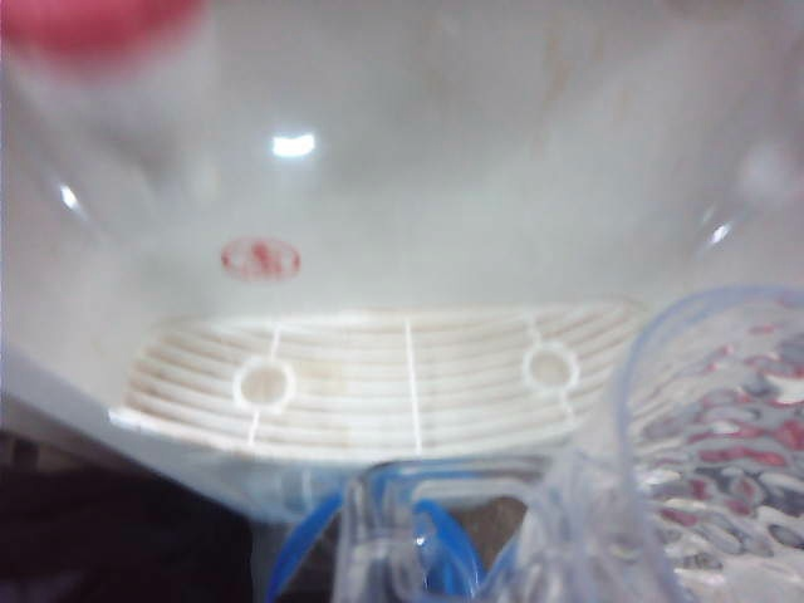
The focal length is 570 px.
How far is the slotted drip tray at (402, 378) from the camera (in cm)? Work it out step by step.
True size ≈ 6.2 cm
Edges: (374, 312), (379, 460)
Apparent size = √((379 - 374)² + (460 - 312)²) = 148 px
Distance from the camera = focal length × true size / apparent size = 570 × 6.2 / 148 = 23.9 cm
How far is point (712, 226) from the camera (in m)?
0.194
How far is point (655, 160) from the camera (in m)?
0.162
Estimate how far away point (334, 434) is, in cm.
22.5
